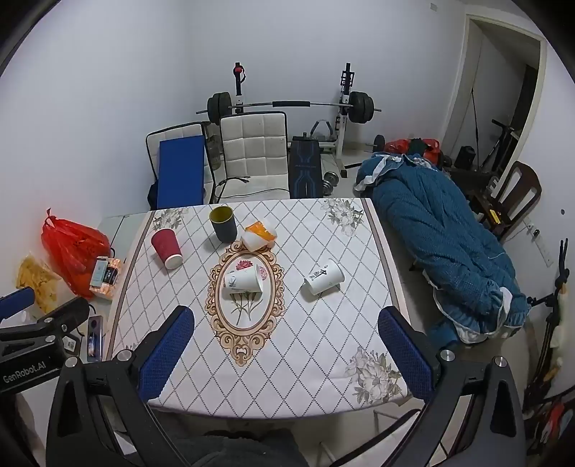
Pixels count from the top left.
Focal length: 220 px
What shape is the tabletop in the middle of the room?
The tabletop is rectangular.
Could you estimate how far the surface at [269, 349] is from the camera?
20.1 in
Which is nearer in depth, the blue quilt seen at [442, 248] or the surface at [224, 216]?
The surface at [224, 216]
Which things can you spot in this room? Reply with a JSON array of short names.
["table", "patterned tablecloth", "cans or cup-like containers", "folding chairs", "barbell", "blue quilt", "red plastic bag", "blue board", "wooden chair", "robot gripper"]
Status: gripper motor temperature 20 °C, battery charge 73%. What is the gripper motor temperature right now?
The gripper motor temperature is 20 °C.
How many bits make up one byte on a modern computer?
Eight bits
what's the real distance the surface at [298, 368] to the surface at [269, 349]
3.5 in
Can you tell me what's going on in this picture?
A gripper is held in front of a cloth-covered table with several small containers on it, in a cluttered room with chairs, a barbell and a heaped blue quilt.
Out of the surface at [246, 197] and the surface at [298, 368], which is closer in?
The surface at [298, 368]
